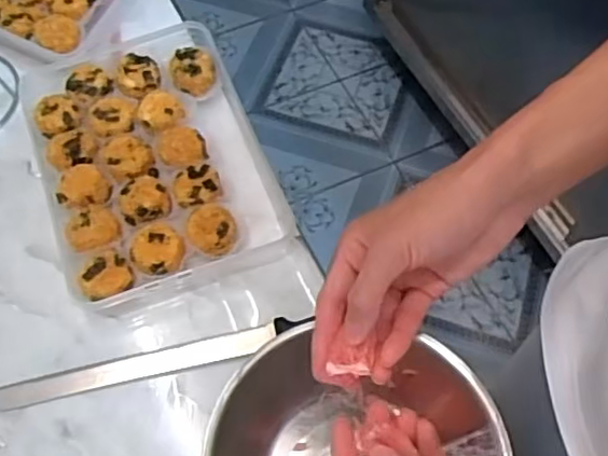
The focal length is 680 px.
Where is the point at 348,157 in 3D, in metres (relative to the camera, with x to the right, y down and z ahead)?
(0.111, -0.174, 1.673)

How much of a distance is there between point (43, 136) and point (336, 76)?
3.957 ft

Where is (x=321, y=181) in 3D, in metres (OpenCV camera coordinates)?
(0.043, -0.112, 1.630)

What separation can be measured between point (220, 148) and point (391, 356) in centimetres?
36.3

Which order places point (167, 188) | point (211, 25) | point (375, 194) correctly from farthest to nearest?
point (211, 25) > point (375, 194) > point (167, 188)

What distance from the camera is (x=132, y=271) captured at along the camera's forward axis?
61.3 centimetres

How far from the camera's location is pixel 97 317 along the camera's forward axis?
24.35 inches

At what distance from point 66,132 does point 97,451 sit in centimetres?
31.4

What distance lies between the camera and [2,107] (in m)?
0.74

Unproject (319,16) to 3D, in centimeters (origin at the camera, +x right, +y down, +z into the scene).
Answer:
(4.4, -59.8, 190.5)

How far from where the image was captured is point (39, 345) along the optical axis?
606 millimetres

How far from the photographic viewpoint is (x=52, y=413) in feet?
1.88

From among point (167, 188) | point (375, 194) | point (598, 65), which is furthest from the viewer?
point (375, 194)

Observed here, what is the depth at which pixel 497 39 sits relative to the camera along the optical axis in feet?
5.25

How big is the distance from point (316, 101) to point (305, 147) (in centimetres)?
15.5

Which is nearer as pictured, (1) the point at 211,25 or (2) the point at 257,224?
(2) the point at 257,224

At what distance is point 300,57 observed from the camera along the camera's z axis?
5.995 ft

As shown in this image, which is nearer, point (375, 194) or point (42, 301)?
point (42, 301)

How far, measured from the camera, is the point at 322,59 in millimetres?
1829

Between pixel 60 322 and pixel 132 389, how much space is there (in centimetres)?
9.5

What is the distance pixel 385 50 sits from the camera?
184.2cm

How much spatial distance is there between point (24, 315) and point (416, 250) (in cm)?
39.7
